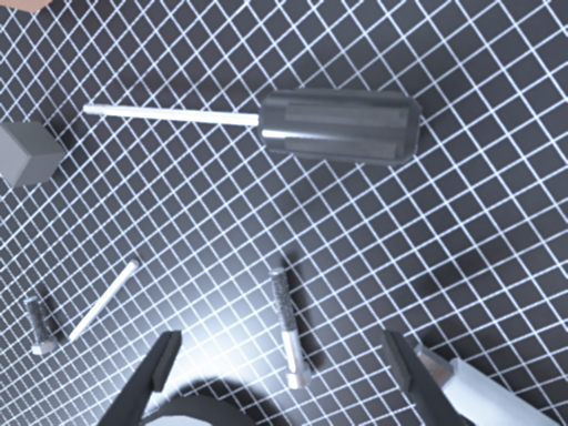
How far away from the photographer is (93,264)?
0.183 meters

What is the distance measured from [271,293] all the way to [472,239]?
0.073m

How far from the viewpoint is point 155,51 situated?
0.491ft

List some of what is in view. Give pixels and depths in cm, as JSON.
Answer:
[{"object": "bolt", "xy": [290, 332], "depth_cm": 14.9}, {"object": "cube", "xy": [28, 153], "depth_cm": 15.8}, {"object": "plug", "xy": [479, 394], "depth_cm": 12.6}, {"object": "screwdriver", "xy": [317, 123], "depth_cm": 11.6}]

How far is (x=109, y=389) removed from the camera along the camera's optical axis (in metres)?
0.198

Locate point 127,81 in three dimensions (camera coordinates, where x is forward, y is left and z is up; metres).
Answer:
(0.157, 0.059, 0.050)

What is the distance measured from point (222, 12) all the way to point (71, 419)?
0.208 metres

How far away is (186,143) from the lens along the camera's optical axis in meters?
0.154

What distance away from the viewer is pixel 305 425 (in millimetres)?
164

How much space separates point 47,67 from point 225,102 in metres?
0.081

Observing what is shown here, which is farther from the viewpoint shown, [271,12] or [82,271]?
[82,271]

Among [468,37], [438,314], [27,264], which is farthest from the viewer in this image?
[27,264]

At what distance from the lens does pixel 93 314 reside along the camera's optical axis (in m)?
0.185

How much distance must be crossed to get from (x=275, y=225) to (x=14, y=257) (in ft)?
0.451

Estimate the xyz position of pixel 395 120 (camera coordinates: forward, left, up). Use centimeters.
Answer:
(10.8, -2.9, 2.4)

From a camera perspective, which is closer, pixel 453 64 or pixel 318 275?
pixel 453 64

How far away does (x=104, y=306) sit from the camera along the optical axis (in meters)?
0.187

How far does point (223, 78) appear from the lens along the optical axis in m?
0.143
